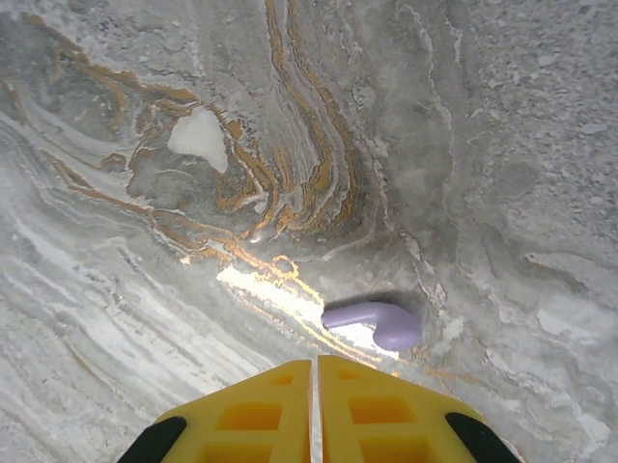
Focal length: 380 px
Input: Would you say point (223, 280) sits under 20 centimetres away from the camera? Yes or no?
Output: yes
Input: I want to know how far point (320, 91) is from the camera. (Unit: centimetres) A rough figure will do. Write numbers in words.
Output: eleven centimetres
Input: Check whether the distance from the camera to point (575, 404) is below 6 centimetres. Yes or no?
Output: no
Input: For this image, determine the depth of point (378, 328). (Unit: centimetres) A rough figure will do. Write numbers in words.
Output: thirteen centimetres
